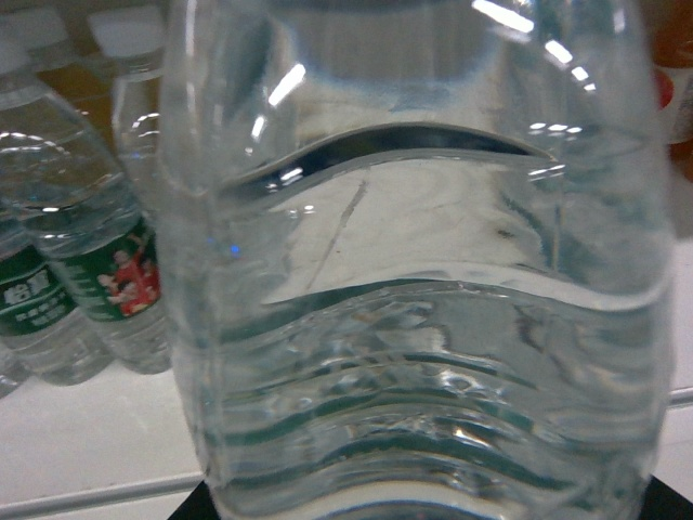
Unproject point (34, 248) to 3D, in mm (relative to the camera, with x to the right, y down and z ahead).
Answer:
(-191, -13, 254)

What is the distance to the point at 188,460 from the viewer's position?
26.8 centimetres

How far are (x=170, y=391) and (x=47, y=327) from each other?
3.55 inches

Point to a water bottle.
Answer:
(422, 282)

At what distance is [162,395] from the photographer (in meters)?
0.309

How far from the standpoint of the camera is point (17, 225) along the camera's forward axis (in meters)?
0.242

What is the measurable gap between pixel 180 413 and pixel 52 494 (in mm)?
82

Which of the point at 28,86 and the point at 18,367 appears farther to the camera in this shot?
the point at 18,367

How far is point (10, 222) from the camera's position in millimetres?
239

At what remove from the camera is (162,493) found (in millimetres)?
257

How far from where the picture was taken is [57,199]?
0.743 ft

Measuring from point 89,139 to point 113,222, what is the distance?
0.153ft

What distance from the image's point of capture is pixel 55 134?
218mm

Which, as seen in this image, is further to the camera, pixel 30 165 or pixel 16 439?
pixel 16 439

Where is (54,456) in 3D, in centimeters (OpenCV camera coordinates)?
(-19.6, 12.2, 28.0)

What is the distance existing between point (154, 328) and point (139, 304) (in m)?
0.026

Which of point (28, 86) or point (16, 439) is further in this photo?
point (16, 439)

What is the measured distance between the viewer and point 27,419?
30.3 centimetres
